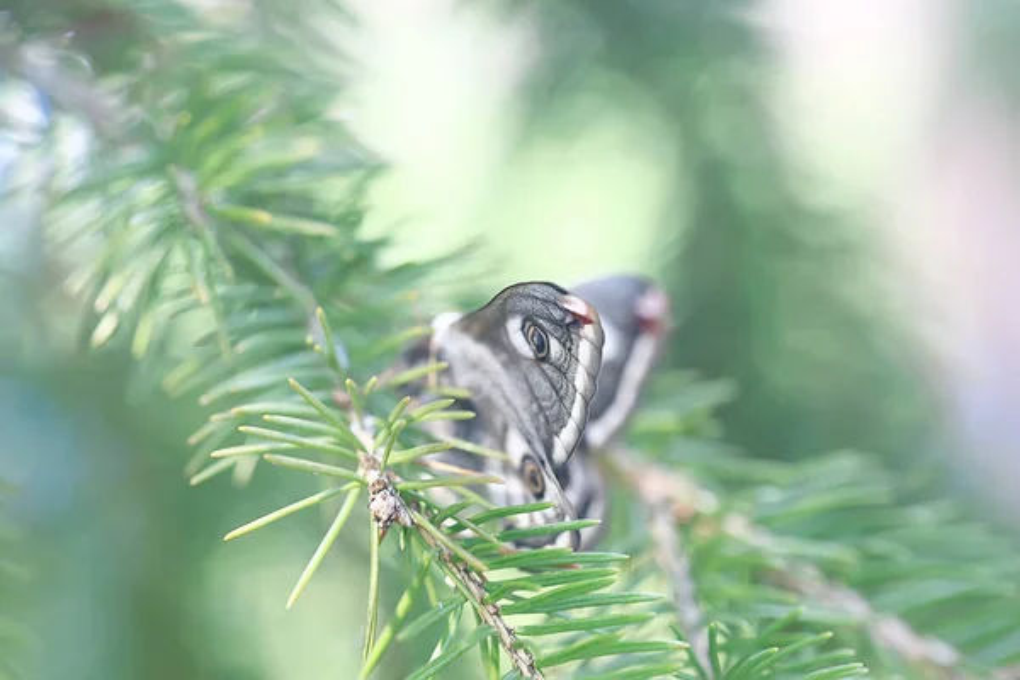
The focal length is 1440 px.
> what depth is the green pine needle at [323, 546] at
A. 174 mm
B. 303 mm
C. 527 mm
A
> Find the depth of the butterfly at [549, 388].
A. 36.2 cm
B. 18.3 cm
B
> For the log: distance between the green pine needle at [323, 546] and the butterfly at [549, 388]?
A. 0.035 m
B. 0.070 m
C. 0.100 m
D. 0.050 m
A
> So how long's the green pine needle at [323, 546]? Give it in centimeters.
1.7 cm
